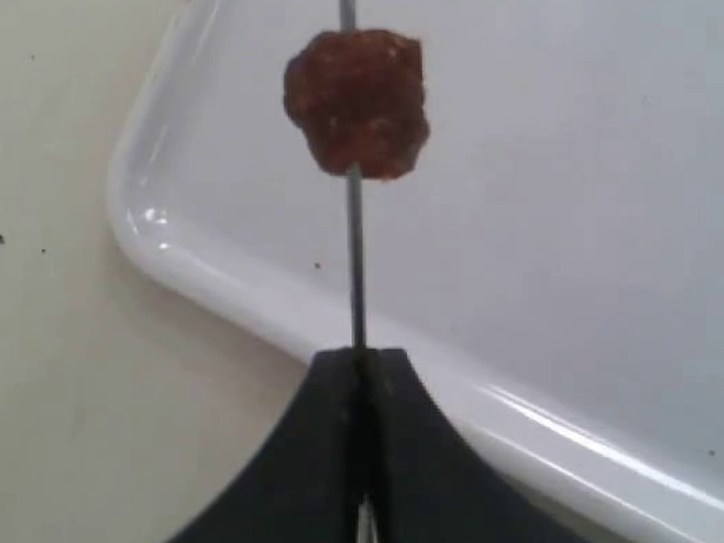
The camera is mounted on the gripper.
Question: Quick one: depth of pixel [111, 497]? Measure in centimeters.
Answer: 21.1 cm

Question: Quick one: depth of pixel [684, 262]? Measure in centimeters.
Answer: 16.4 cm

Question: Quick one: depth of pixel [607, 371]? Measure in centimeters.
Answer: 16.7 cm

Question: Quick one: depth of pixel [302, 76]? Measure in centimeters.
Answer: 9.8 cm

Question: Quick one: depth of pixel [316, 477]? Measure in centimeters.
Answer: 8.0 cm

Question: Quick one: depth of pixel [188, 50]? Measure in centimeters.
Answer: 21.4 cm

